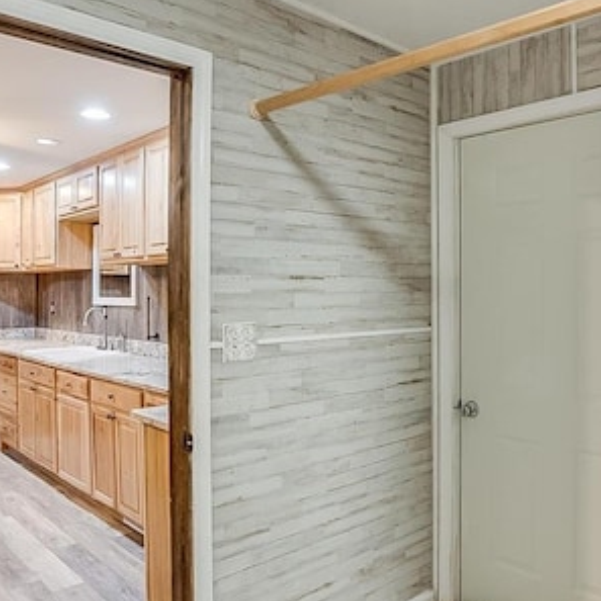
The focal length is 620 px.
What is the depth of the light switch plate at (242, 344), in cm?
205.5
